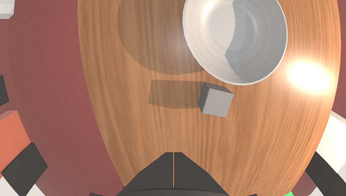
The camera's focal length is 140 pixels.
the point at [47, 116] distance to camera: 132.6 centimeters
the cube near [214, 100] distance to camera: 19.6 centimeters
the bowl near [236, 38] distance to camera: 19.8 centimeters
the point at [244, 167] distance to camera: 30.1 centimeters
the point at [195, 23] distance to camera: 17.9 centimeters
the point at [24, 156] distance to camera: 122.9 centimeters
